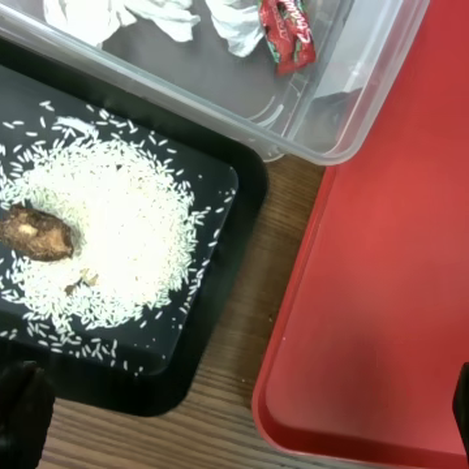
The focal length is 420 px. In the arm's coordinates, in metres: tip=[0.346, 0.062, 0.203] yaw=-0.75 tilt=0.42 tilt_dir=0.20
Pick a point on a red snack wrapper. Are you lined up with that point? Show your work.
Red snack wrapper: at (288, 54)
Where the gripper would land: (176, 250)
Gap right in the picture ≈ 0.068 m
Gap up in the picture ≈ 0.128 m
Picture right, in the arm's axes = (cos(yaw), sin(yaw)) = (cos(-0.75), sin(-0.75)) = (0.732, -0.682)
Picture up, in the arm's axes = (-sin(yaw), cos(yaw)) = (0.682, 0.732)
Move = gap right × picture right + gap up × picture up = 0.068 × (0.732, -0.682) + 0.128 × (0.682, 0.732) = (0.137, 0.047) m
New position = tip + move = (0.346, 0.062) + (0.137, 0.047) = (0.483, 0.109) m
Distance to move = √(0.137² + 0.047²) = 0.145 m
Lined up (within 0.02 m)? 0.145 ≥ 0.02, so no
